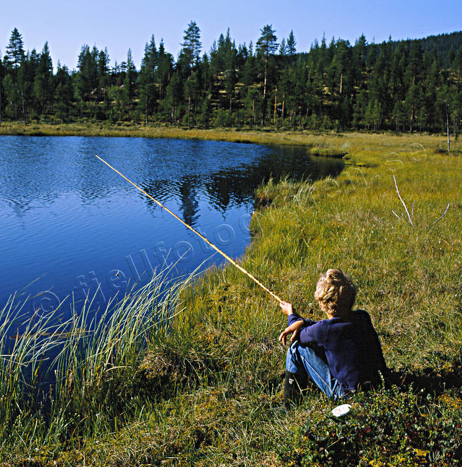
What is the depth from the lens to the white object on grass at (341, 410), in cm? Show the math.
Edge pixels: (332, 413), (351, 407)
Physical span parallel to the image plane ≈ 14.1 cm
Apparent span = √((351 - 332)² + (413 - 407)²) = 20 px
Focal length ≈ 370 px
Depth = focal length · physical span / apparent span = 370 · 14.1 / 20 = 260.9 cm
